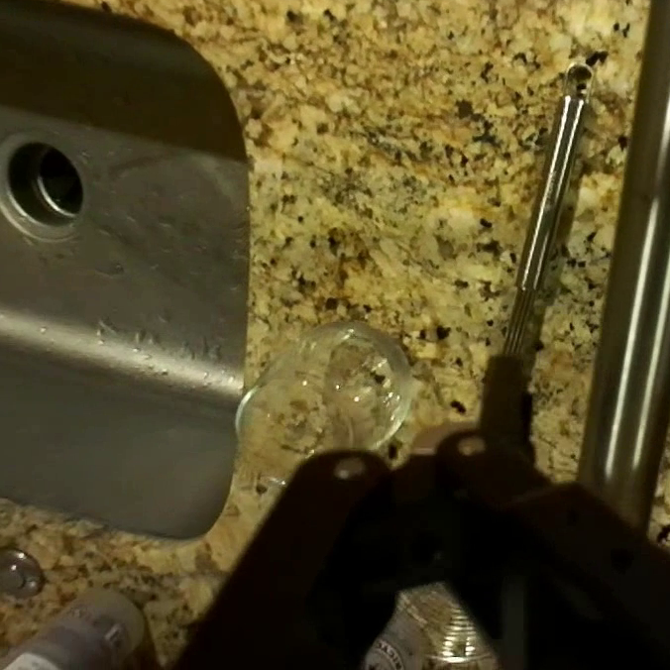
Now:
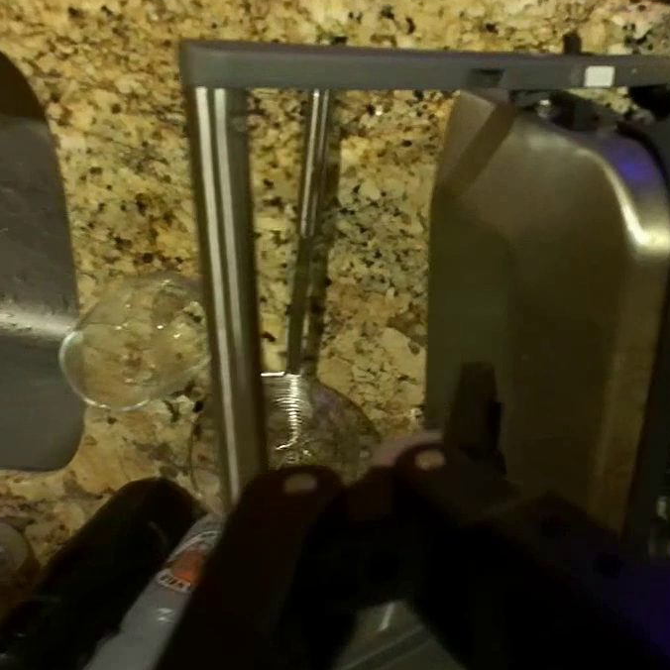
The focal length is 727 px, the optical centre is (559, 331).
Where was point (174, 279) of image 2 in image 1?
[361, 329]
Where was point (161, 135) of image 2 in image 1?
[369, 161]
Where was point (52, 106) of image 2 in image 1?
[251, 123]
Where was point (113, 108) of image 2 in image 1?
[319, 128]
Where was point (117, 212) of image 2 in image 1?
[305, 248]
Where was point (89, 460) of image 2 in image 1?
[229, 533]
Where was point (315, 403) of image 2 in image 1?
hidden
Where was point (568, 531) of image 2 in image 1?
on the gripper
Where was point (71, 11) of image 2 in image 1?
[290, 15]
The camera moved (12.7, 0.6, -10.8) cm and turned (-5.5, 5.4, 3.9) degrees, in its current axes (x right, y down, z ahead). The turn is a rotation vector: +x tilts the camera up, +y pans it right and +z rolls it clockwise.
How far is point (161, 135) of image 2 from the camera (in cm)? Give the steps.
Same point in image 1: (369, 161)
Lens distortion: small
With the camera's turn undone = (369, 161) rotated by (5.5, -5.4, -3.9) degrees = (273, 96)
Parallax in x = 273 - 161 = 112 px
Pixels from centre = 273 - 559 = -286 px
Depth = (focal length × move right - pixels from centre × move ahead) / parallax = (727 × 12.7 - (-286) × (-10.8)) / 112 = (9232.9 - 3088.8) / 112 = 6144.1 / 112 = 54.9 cm
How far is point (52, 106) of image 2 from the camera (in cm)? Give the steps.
Same point in image 1: (251, 123)
Lens distortion: small
With the camera's turn undone = (251, 123) rotated by (5.5, -5.4, -3.9) degrees = (137, 59)
Parallax in x = 137 - 52 = 85 px
Pixels from centre = 137 - 559 = -422 px
Depth = (focal length × move right - pixels from centre × move ahead) / parallax = (727 × 12.7 - (-422) × (-10.8)) / 85 = (9232.9 - 4557.6) / 85 = 4675.3 / 85 = 55.0 cm
